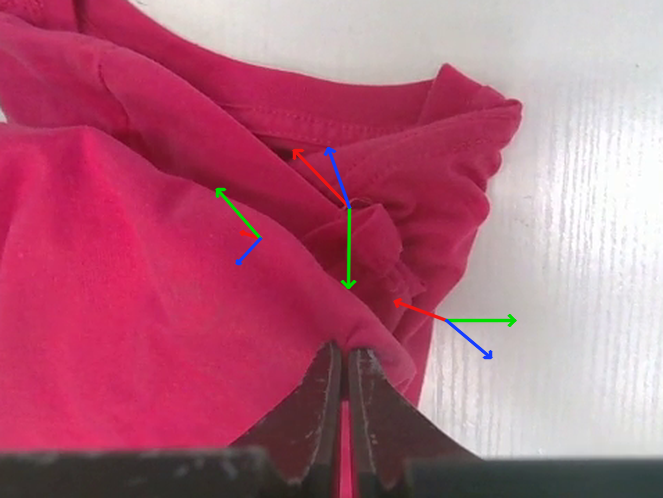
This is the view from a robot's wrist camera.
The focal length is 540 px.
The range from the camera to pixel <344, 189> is 20.0 cm.
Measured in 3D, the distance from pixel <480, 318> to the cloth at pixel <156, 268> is 12.3 cm.
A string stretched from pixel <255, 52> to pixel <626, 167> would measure 14.7 cm.
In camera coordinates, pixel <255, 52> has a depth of 22.4 cm.
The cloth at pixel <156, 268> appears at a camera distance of 16.4 cm.
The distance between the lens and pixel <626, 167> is 19.0 cm.
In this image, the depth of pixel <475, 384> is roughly 21.5 cm.
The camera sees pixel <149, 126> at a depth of 20.4 cm.
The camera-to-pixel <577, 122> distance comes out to 19.2 cm.
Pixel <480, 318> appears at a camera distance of 21.1 cm.
